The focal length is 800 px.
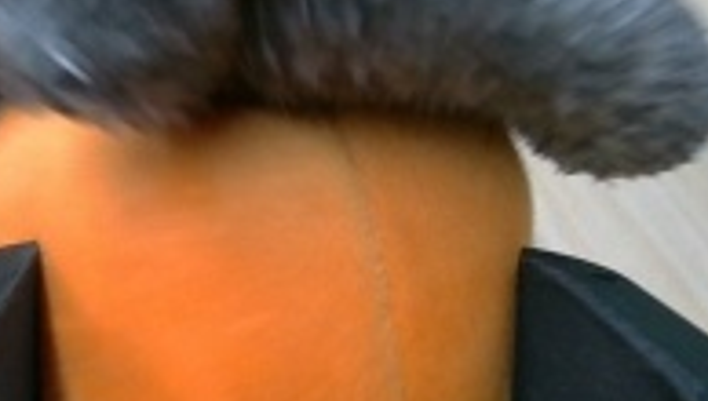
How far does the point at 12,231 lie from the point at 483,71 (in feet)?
0.193

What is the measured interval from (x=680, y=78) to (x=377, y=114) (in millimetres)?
36

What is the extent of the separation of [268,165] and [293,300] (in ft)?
0.048

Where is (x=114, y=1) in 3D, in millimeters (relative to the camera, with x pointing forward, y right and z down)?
(79, -25, -21)

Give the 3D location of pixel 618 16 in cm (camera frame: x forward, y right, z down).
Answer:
(9.6, 2.8, -2.0)

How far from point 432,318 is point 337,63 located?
0.100 ft

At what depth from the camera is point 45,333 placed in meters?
0.086

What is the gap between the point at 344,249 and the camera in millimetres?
85

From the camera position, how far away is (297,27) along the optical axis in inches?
3.47

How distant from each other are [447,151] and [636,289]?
25 millimetres

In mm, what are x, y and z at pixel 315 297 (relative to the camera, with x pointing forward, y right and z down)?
(84, -4, 10)

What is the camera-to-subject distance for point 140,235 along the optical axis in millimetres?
84

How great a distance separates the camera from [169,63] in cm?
8.5

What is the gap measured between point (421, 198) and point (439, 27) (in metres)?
0.019

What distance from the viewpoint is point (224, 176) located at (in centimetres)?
8.5

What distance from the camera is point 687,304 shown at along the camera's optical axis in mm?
257

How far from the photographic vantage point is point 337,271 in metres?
0.085

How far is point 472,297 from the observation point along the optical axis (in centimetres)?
9.4
